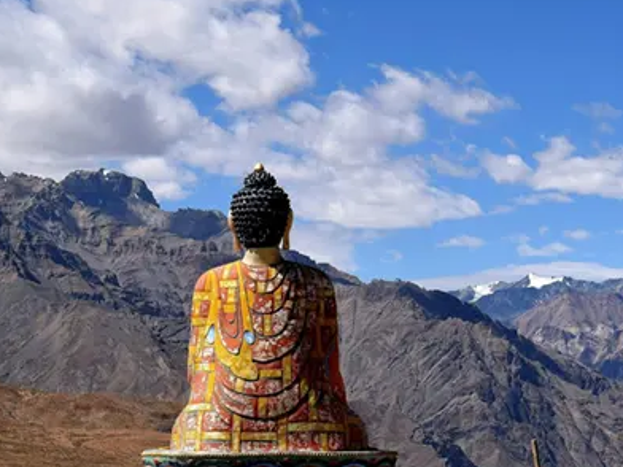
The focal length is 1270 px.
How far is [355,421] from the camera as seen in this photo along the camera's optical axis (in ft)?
52.6

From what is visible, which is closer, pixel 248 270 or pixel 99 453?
pixel 248 270

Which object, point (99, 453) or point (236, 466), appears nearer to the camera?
point (236, 466)

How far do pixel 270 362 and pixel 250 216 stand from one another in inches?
79.5

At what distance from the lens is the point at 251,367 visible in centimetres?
1590

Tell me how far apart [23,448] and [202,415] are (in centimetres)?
5485

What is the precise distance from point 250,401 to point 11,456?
165ft

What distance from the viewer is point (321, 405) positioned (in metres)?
15.7

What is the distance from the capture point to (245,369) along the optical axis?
1589 cm

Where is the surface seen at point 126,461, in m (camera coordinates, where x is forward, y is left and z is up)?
(72.79, 10.55, -13.00)

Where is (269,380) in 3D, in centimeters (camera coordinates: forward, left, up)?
(1582, 52, -182)

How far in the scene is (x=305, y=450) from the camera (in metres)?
15.2

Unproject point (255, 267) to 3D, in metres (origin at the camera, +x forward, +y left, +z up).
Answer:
(16.58, 0.73, -0.45)

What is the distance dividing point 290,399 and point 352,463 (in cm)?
118

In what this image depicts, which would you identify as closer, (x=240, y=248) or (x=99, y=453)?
(x=240, y=248)

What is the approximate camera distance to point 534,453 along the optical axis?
1556cm

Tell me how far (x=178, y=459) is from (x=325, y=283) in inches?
126

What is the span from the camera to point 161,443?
77983 millimetres

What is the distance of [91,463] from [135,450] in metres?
9.94

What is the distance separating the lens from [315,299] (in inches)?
647

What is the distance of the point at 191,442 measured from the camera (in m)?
15.7
